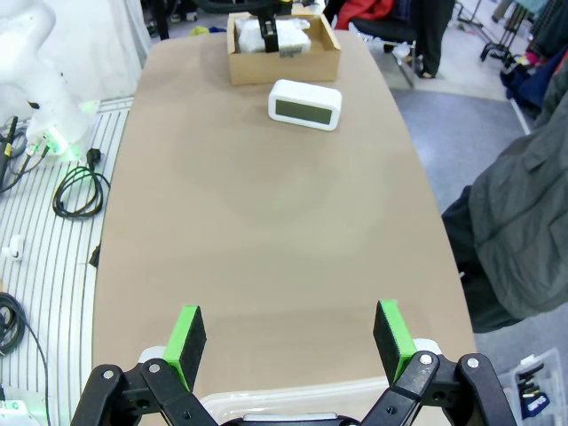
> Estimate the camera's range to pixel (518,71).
83.5 inches
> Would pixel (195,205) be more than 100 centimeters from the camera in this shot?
no
